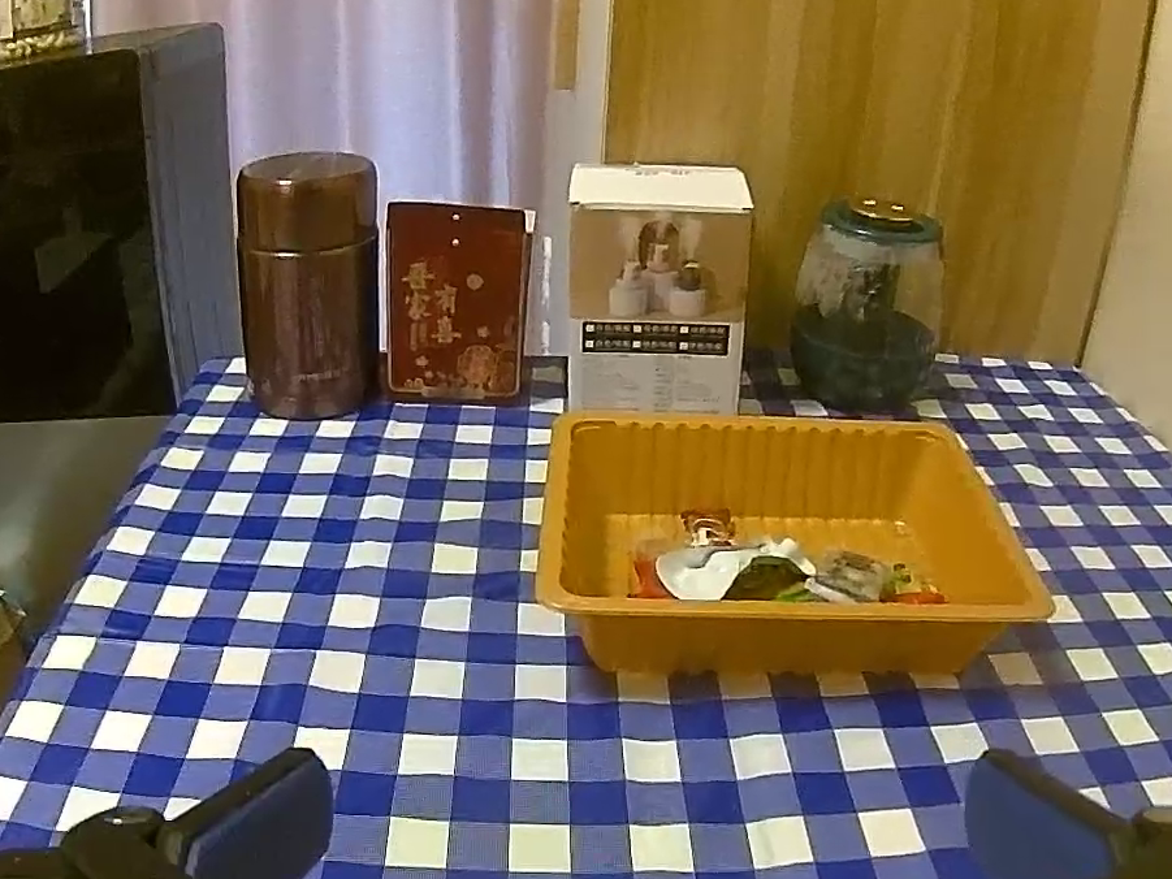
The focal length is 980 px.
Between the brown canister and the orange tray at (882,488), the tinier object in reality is the brown canister.
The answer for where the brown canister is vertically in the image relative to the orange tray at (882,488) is up.
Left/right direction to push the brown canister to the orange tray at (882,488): right.
